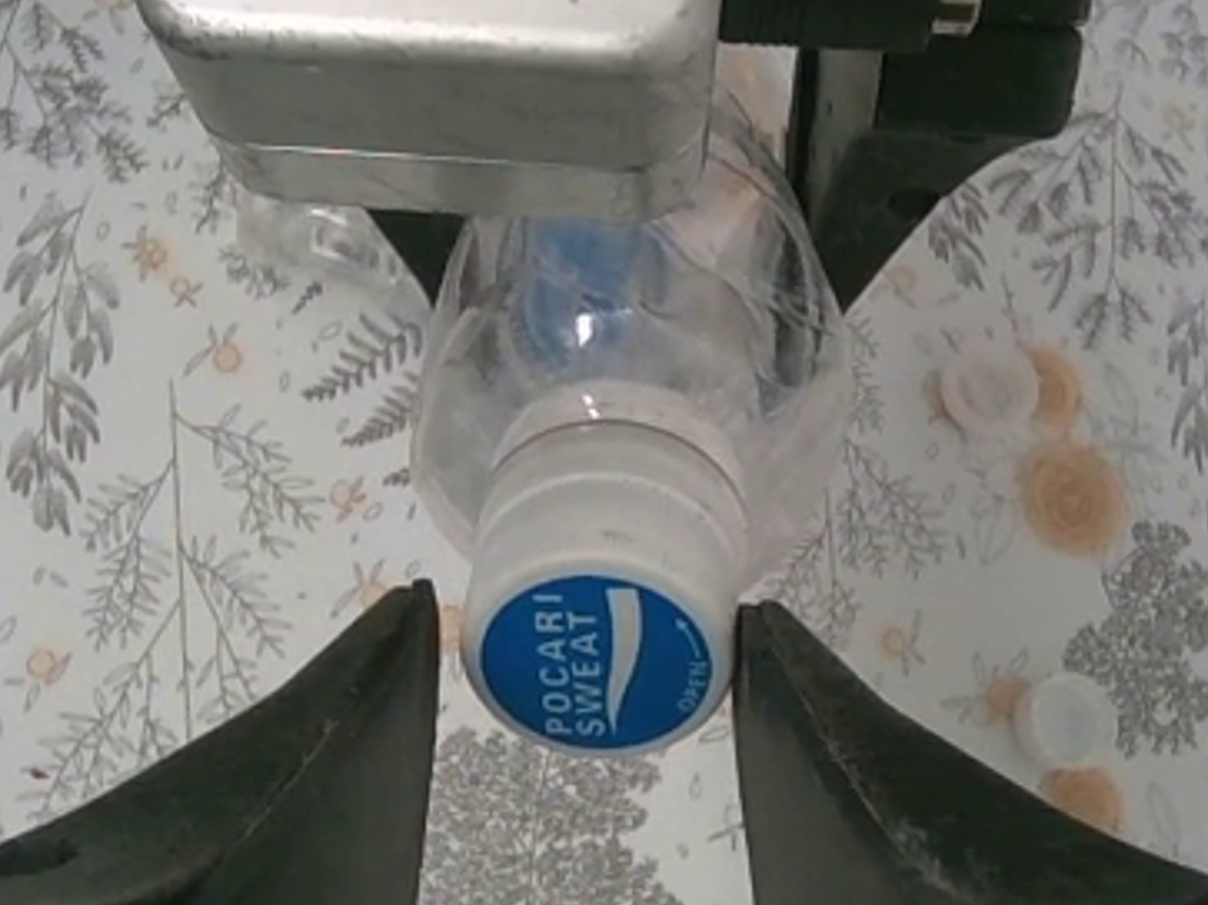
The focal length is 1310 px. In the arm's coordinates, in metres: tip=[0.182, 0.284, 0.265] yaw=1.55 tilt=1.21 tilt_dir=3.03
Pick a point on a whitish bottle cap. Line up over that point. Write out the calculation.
Whitish bottle cap: pixel (594, 633)
Where the gripper would land: (583, 628)
Offset right in the picture ≈ -0.002 m
Offset up in the picture ≈ -0.004 m
Picture right, in the arm's axes = (cos(yaw), sin(yaw)) = (cos(1.55), sin(1.55)) = (0.021, 1.000)
Picture up, in the arm's axes = (-sin(yaw), cos(yaw)) = (-1.000, 0.021)
Move = offset right × picture right + offset up × picture up = -0.002 × (0.021, 1.000) + (-0.004) × (-1.000, 0.021) = (0.004, -0.002) m
Goal = tip + move = (0.182, 0.284) + (0.004, -0.002) = (0.186, 0.282) m
Distance to move = √(0.004² + (-0.002)²) = 0.004 m
Lined up before moving (within 0.02 m)? 0.004 < 0.02, so yes
